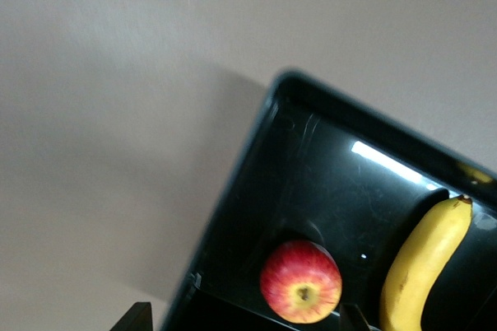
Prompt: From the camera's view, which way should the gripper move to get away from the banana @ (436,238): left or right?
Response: Left

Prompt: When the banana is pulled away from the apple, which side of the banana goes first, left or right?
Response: Right

